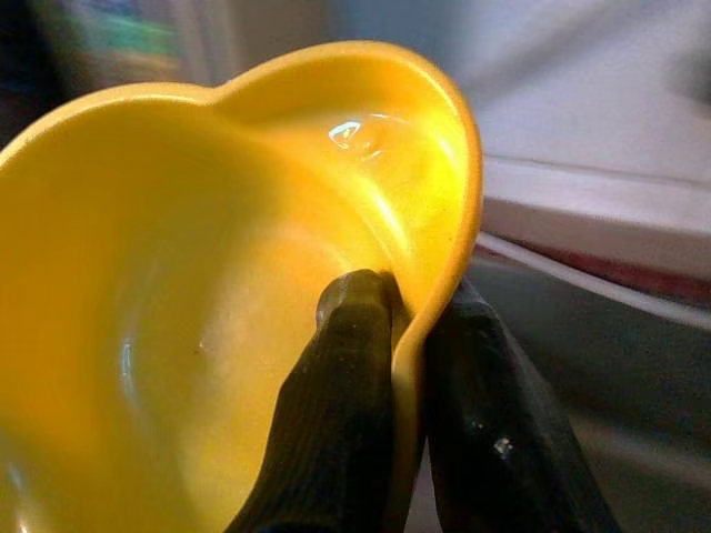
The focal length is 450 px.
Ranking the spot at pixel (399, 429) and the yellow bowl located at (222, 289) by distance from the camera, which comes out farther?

The yellow bowl located at (222, 289).

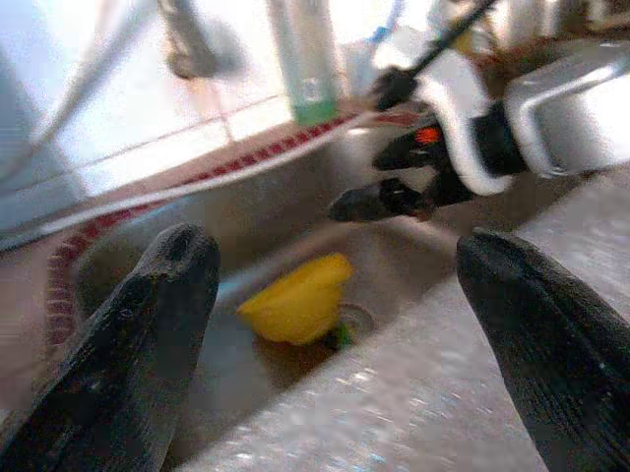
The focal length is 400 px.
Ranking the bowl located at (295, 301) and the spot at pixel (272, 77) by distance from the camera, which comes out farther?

The spot at pixel (272, 77).

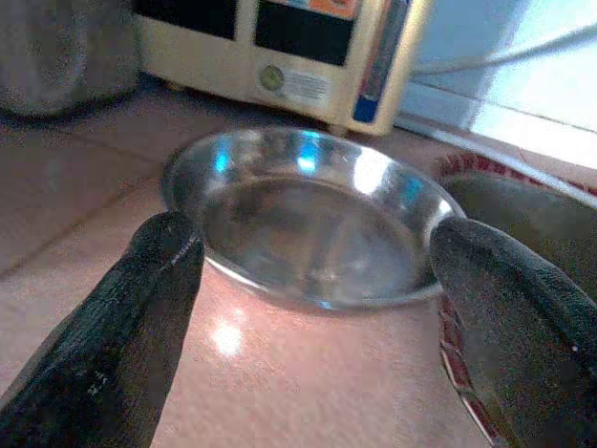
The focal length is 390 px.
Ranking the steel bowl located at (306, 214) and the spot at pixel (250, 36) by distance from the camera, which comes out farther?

The spot at pixel (250, 36).

